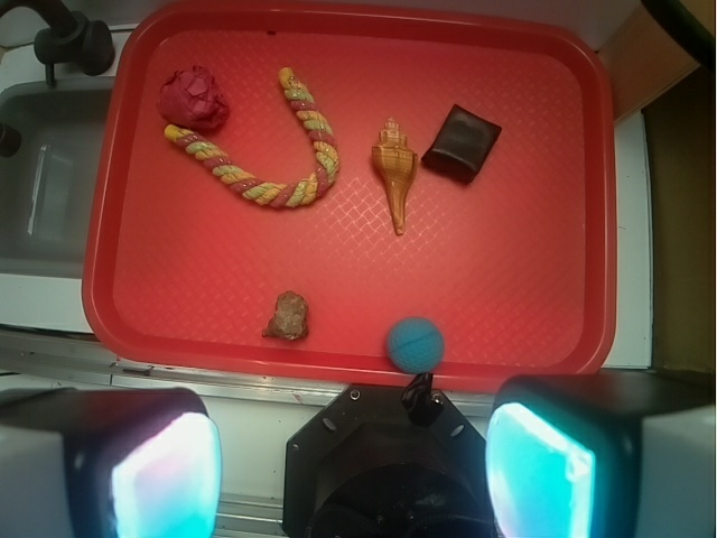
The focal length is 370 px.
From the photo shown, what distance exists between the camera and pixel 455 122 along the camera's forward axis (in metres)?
0.279

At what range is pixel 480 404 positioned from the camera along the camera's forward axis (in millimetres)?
276

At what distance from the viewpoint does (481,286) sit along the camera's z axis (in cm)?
28.5

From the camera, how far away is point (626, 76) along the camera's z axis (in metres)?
0.276

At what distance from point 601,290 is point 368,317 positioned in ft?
0.597

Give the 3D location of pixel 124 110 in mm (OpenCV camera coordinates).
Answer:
(-180, -137, 296)

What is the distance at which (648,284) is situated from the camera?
0.933 feet

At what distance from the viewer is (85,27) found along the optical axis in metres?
0.282

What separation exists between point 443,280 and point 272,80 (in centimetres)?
21.7

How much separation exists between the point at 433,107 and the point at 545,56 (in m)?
0.112

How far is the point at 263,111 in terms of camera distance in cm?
30.2

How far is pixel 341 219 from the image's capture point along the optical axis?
29.2 centimetres

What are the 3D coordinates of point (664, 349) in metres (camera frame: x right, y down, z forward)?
(0.258, 0.059, 0.272)

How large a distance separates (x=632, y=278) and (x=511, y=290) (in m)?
0.105

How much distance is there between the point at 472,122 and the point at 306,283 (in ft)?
0.583

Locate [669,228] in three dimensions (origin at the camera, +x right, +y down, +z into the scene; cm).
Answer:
(26.3, -3.7, 27.4)

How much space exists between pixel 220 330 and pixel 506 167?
262mm

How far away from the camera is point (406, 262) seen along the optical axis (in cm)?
28.8
